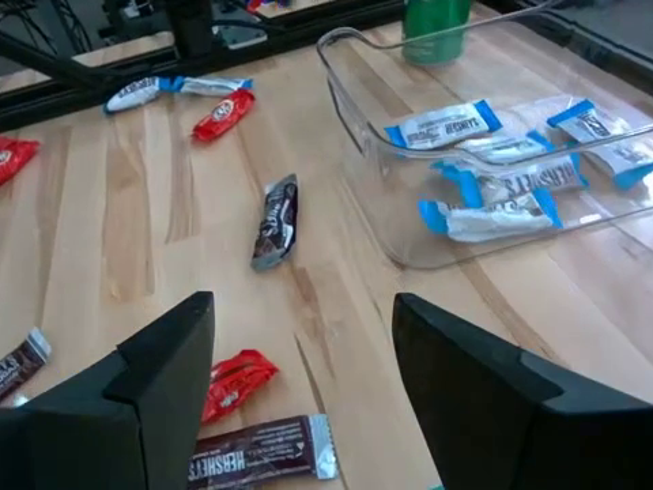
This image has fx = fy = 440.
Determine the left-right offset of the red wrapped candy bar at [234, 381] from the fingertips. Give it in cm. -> left: 3.3
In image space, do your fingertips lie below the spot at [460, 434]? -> no
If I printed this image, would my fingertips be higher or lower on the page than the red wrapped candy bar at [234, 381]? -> higher
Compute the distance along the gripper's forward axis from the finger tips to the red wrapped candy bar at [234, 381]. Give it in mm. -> 111
